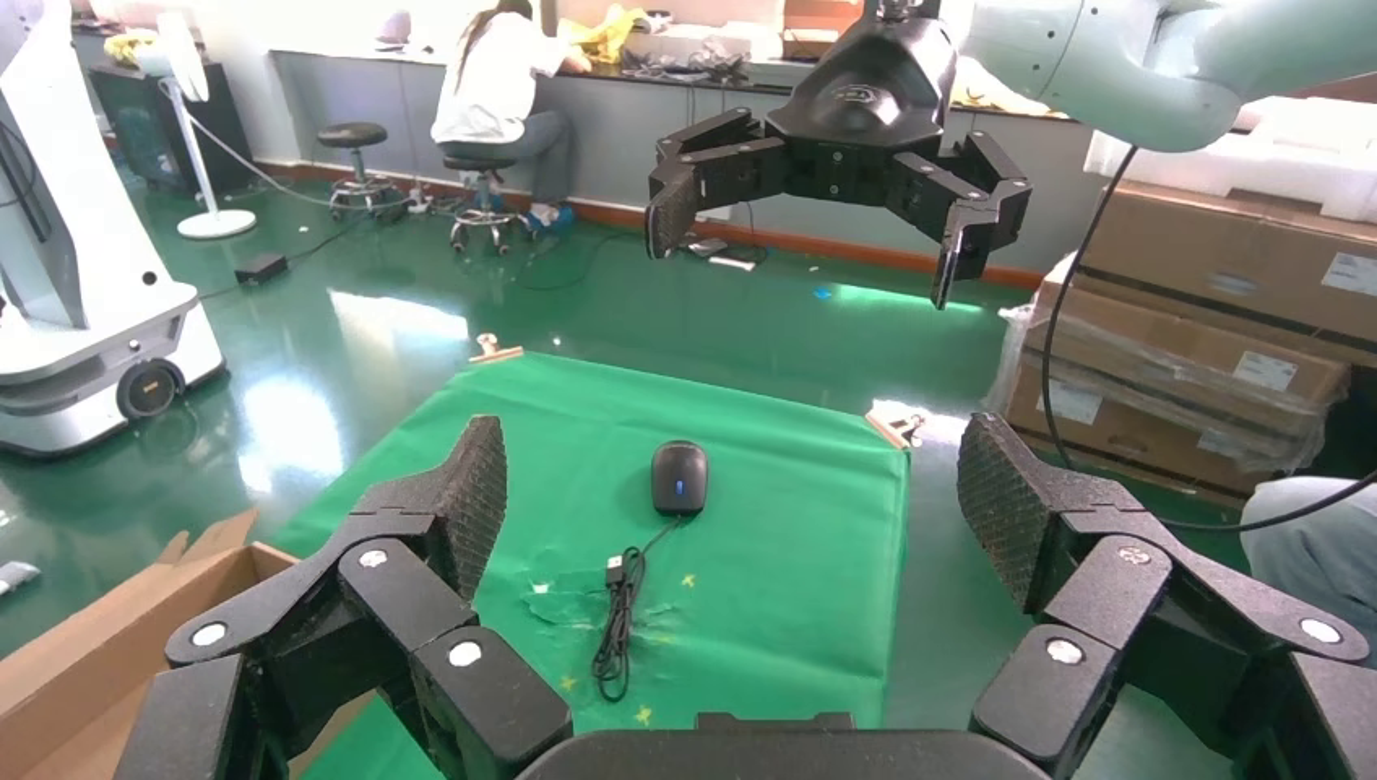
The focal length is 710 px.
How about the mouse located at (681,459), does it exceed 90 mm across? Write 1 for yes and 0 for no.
0

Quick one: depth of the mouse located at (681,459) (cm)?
The mouse located at (681,459) sits about 74.6 cm away.

